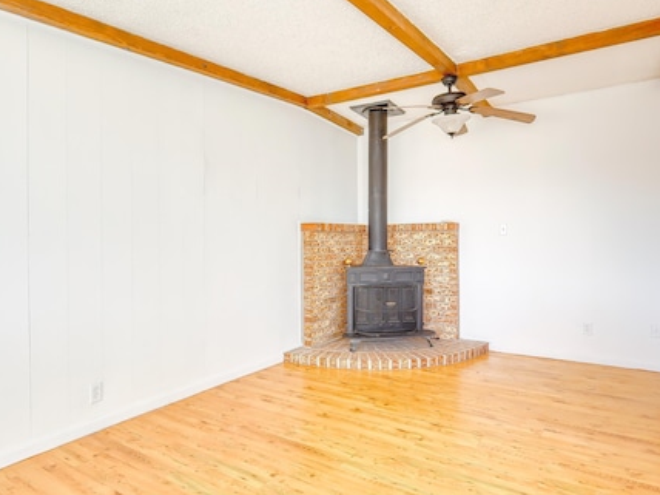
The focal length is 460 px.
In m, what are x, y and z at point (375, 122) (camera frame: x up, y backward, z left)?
(1.32, -4.89, -0.47)

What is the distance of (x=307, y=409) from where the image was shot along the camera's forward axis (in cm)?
326

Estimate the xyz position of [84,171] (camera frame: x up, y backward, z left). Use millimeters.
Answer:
(473, -2830, 1542)

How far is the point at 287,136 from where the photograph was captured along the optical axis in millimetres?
4579

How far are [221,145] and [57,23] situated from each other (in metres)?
1.47

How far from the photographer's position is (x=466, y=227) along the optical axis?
503 cm

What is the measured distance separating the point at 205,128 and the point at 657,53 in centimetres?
350

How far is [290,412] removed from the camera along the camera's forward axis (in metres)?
3.21

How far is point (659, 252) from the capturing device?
4140 millimetres

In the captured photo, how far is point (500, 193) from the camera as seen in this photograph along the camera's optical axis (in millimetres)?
4847

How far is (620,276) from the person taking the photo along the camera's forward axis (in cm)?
429

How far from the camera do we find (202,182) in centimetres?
365

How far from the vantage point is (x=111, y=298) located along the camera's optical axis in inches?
118

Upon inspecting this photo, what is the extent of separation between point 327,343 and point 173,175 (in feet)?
7.85

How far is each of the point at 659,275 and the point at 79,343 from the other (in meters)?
4.65

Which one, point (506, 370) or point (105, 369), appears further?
point (506, 370)

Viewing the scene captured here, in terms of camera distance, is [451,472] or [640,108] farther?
[640,108]

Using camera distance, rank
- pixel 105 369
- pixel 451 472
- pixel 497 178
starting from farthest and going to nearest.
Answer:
1. pixel 497 178
2. pixel 105 369
3. pixel 451 472

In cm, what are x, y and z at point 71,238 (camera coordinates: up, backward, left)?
(6, -276, 158)

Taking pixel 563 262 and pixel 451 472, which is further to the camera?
pixel 563 262

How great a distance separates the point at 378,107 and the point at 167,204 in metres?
2.48

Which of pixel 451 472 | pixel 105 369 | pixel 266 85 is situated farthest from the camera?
pixel 266 85

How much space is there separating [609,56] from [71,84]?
12.5ft
